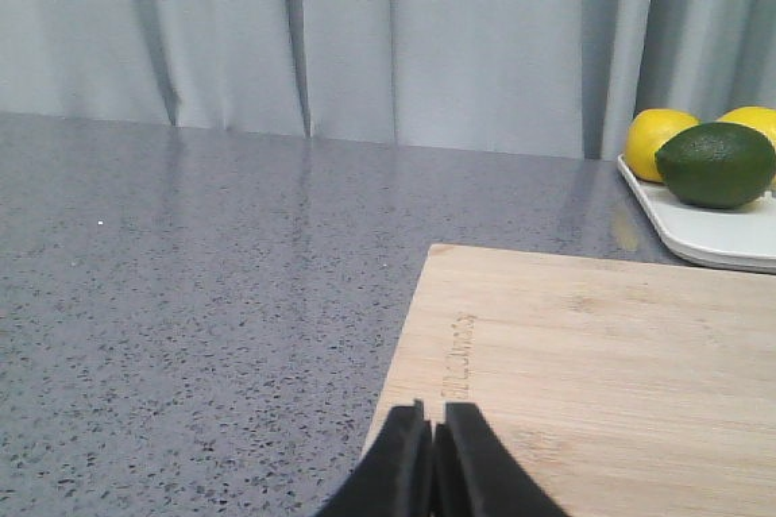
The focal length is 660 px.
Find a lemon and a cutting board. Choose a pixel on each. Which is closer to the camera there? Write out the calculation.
Lemon: pixel (655, 127), depth ≈ 55.5 cm
Cutting board: pixel (682, 404), depth ≈ 24.5 cm
Comparison: 24.5 < 55.5
Answer: cutting board
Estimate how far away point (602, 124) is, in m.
0.67
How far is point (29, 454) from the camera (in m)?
0.22
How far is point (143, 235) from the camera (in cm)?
40.8
